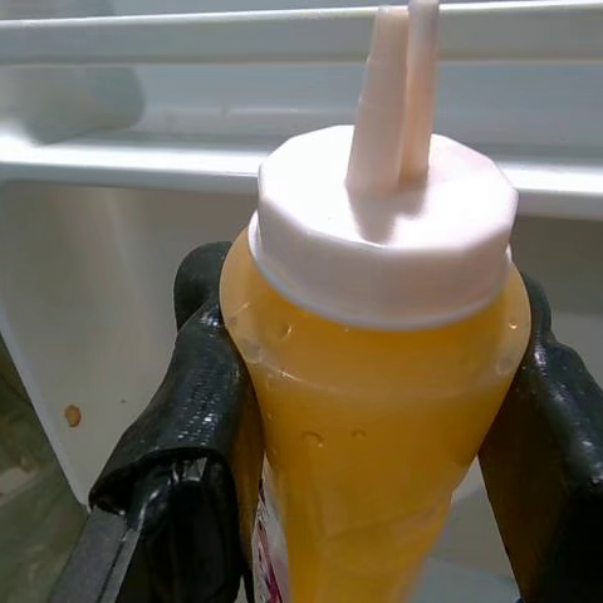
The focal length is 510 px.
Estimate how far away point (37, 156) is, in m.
0.235
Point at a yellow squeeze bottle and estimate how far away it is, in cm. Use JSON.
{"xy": [376, 304], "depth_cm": 5.6}
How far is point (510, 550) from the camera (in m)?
0.072
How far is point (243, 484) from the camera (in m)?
0.063
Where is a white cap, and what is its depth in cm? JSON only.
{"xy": [412, 258], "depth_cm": 5.5}
